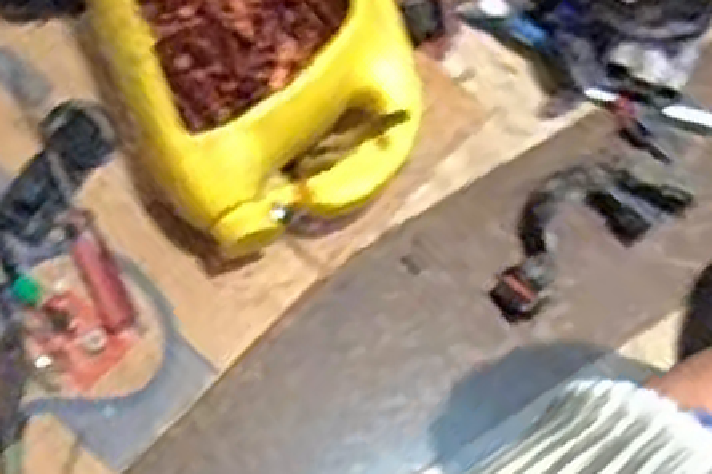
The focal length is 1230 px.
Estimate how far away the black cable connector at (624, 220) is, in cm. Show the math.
Endpoints: (503, 317), (685, 188)
Actual span ≈ 14.9 cm
Span in the image = √((685 - 503)² + (317 - 188)²) = 223 px
Distance from the camera = focal length · actual span / span in the image = 1230 · 14.9 / 223 = 82.2 cm
